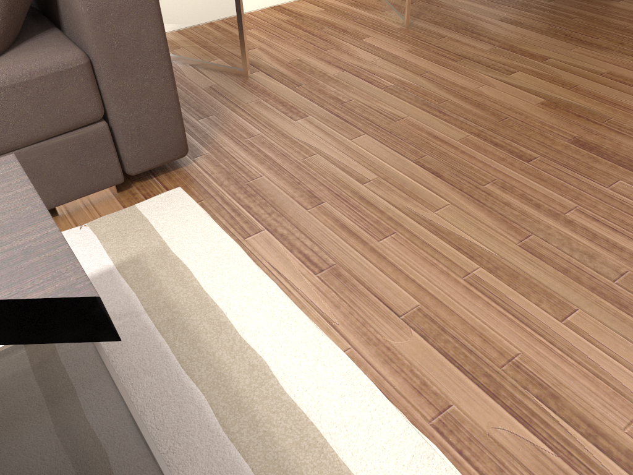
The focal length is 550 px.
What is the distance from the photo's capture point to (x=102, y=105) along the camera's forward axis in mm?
1842

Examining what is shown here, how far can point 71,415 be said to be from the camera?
3.39ft

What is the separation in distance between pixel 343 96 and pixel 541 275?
137 cm

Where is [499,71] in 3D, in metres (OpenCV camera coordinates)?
(0.94, -0.85, 2.81)

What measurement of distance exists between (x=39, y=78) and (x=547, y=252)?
166 centimetres

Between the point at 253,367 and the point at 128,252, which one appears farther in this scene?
the point at 128,252

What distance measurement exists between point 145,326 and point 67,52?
35.2 inches

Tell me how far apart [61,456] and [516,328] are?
1149 millimetres

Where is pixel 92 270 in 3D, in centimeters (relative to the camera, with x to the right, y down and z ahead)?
(-71, 10, 173)

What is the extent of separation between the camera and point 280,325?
60.4 inches

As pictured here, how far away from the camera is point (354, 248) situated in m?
1.79

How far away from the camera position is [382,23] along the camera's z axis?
340cm

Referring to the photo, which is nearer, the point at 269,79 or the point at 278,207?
the point at 278,207

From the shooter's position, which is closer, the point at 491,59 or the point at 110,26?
the point at 110,26

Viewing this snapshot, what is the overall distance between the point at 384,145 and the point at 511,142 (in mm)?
524

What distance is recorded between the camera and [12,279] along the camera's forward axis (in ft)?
2.96

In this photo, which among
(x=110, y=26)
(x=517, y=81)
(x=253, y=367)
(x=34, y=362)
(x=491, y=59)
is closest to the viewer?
(x=34, y=362)

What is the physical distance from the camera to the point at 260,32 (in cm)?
334

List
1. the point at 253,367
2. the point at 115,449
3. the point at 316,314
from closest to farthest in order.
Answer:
the point at 115,449 < the point at 253,367 < the point at 316,314

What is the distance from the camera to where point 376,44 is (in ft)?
10.3

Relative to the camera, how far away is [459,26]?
131 inches

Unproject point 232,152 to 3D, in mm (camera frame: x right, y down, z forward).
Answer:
(-347, -352, 2269)

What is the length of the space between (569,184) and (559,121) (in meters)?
0.49
